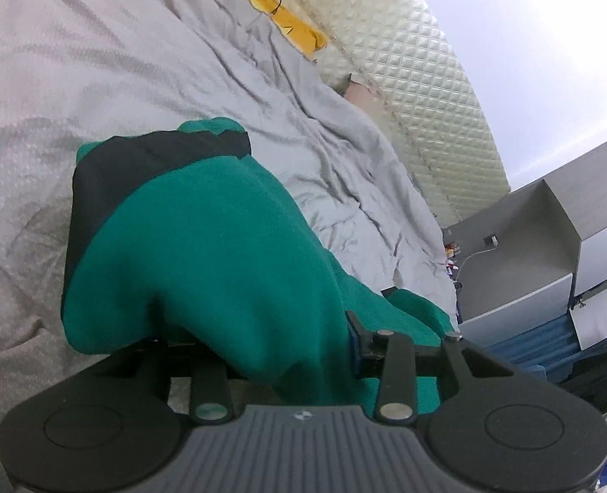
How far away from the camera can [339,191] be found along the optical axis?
642mm

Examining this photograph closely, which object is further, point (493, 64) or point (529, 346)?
point (529, 346)

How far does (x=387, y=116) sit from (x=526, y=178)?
3.266ft

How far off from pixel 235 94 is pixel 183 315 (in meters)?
0.53

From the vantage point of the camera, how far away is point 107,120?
0.823 ft

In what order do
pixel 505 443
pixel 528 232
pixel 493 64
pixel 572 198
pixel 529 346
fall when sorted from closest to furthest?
pixel 505 443, pixel 493 64, pixel 572 198, pixel 528 232, pixel 529 346

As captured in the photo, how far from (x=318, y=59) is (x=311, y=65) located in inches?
13.03

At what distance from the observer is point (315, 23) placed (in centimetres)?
89.4

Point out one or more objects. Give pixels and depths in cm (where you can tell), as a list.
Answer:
- grey bed sheet [96,65]: 24.6 cm
- cream quilted headboard [430,86]: 105.8 cm
- black band [137,166]
- green garment [221,255]

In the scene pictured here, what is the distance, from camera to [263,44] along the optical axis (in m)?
0.65

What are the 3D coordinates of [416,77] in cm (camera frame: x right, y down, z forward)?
(43.5, -65.3, 103.6)

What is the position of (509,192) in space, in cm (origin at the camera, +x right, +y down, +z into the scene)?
(113.1, -30.1, 145.0)

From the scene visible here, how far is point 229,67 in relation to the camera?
516 millimetres

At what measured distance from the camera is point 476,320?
1658 mm

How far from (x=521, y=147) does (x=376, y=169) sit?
1.10 meters

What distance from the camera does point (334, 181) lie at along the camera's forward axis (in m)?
0.63

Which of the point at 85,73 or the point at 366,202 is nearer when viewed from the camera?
the point at 85,73

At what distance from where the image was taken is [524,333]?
1923 millimetres
